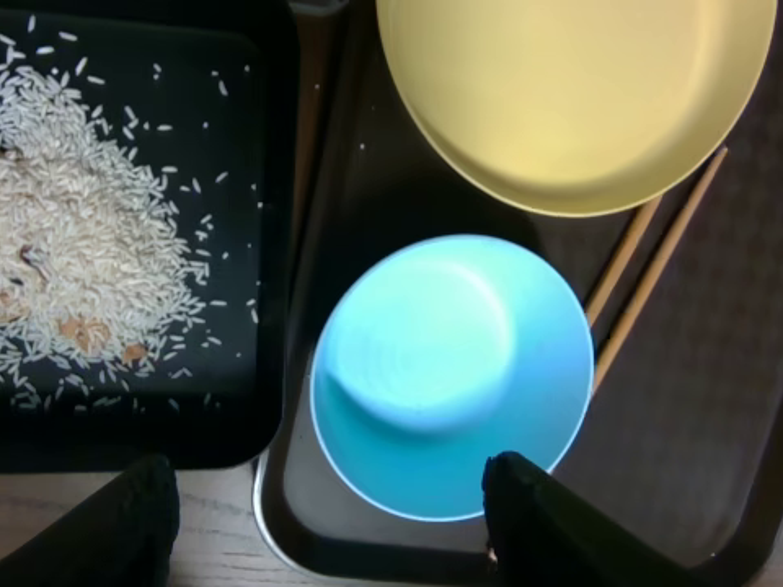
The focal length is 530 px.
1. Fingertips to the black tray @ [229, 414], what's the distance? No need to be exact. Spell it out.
One hundred fifty-seven millimetres
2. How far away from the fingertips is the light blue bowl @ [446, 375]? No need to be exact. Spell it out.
One hundred seventy-six millimetres
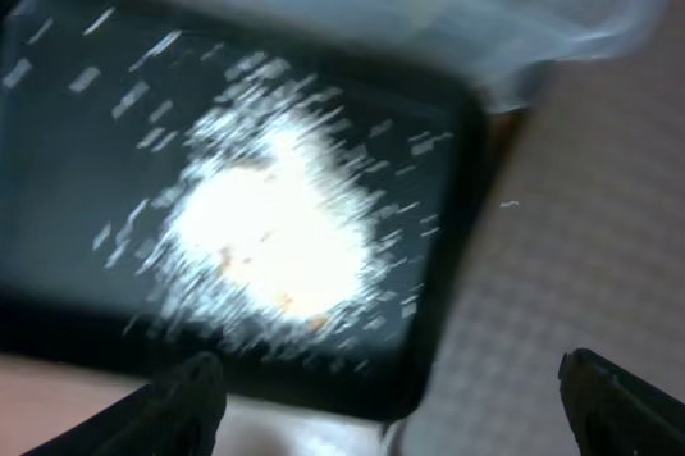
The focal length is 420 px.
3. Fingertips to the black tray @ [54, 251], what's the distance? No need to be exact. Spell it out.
Two hundred twenty-nine millimetres
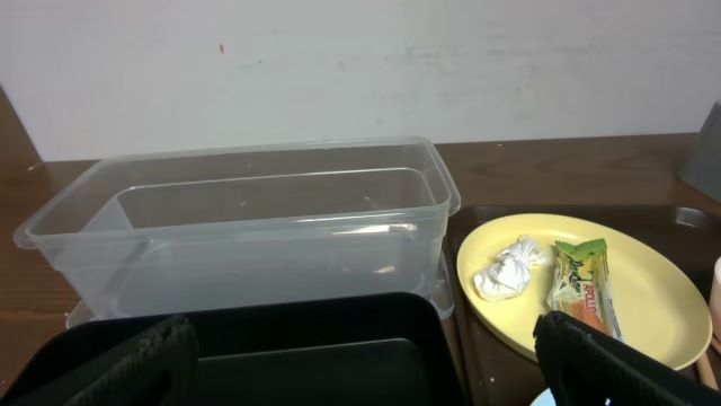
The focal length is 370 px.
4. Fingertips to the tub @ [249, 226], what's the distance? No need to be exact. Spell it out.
One hundred seventy-nine millimetres
